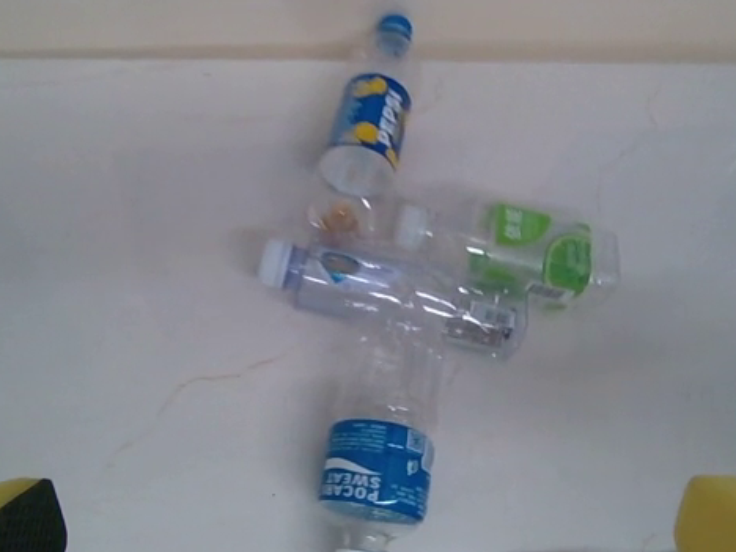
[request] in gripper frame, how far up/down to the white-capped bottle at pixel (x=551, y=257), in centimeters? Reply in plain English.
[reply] The up/down move of the end effector in its own frame that lines it up with the white-capped bottle at pixel (x=551, y=257) is 10.1 cm down.
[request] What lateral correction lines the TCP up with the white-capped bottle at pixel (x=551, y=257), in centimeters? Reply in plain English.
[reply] With respect to the gripper tips, the lateral displacement of the white-capped bottle at pixel (x=551, y=257) is 13.1 cm right.
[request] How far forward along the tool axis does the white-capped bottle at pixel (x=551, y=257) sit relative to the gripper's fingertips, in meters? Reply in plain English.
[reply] Counting only the direction the gripper points, the white-capped bottle at pixel (x=551, y=257) is ahead of the jaw tips by 0.328 m.
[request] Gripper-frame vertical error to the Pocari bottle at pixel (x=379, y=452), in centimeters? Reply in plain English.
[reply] The gripper's vertical error to the Pocari bottle at pixel (x=379, y=452), expressed in its own frame, is 16.0 cm down.
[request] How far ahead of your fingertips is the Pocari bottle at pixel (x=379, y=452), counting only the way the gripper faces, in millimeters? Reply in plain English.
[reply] The Pocari bottle at pixel (x=379, y=452) lies ahead of the gripper tips, along the gripper axis, by 195 mm.
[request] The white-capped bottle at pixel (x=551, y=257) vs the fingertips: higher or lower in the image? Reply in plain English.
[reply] In the image, the white-capped bottle at pixel (x=551, y=257) appears higher than the fingertips.
